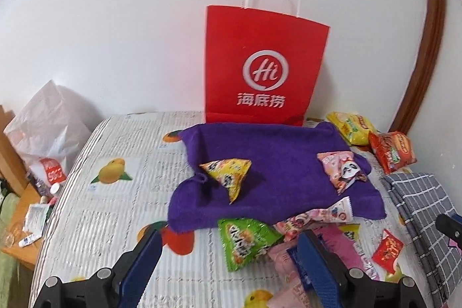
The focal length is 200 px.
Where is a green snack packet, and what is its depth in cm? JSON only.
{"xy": [245, 242], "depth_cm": 24.0}
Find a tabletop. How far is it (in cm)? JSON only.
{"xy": [101, 213], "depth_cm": 27.8}
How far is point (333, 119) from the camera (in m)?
0.475
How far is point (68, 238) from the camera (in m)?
0.237
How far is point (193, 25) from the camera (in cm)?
35.3
